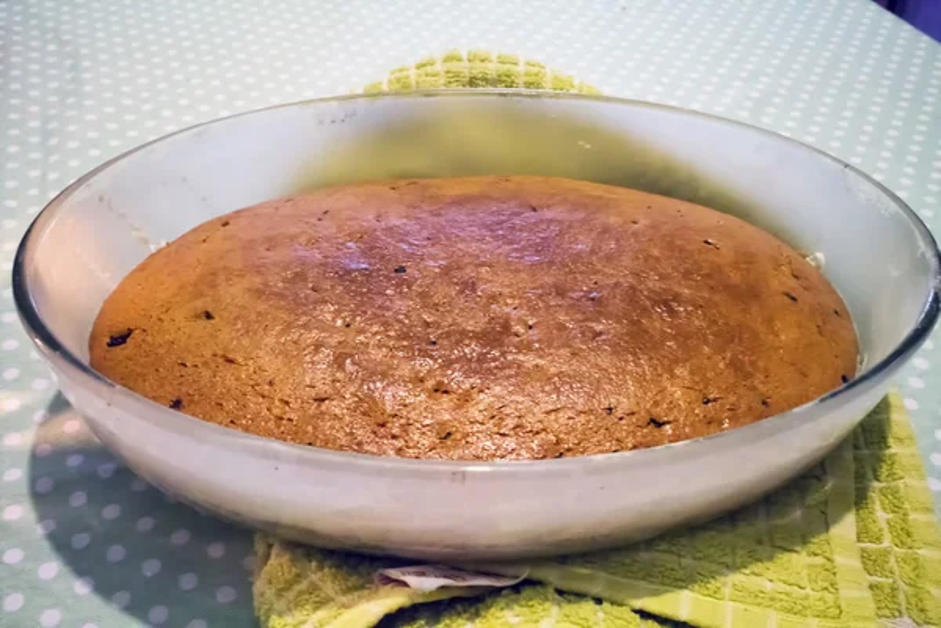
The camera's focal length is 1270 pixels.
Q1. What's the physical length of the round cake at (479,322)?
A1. about 23.8 cm

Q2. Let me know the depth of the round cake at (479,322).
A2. about 39.8 cm

